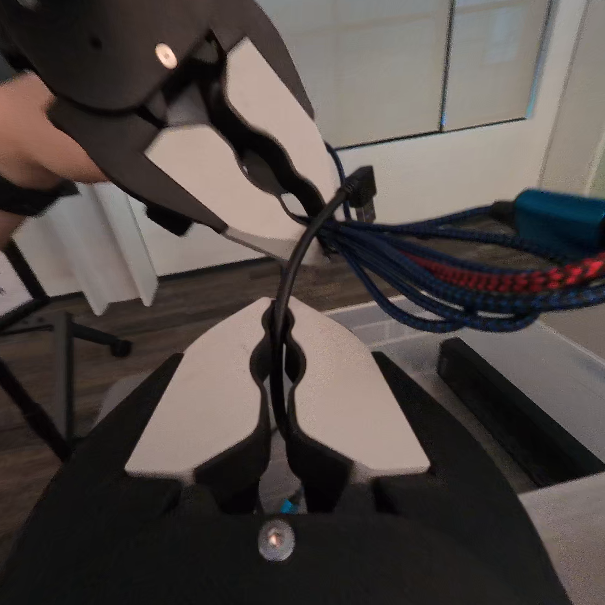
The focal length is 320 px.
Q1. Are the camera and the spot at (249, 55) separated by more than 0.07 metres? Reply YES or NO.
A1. YES.

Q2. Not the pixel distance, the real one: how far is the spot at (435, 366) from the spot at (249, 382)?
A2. 0.356 metres.

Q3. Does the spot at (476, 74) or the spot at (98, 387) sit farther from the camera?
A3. The spot at (476, 74).

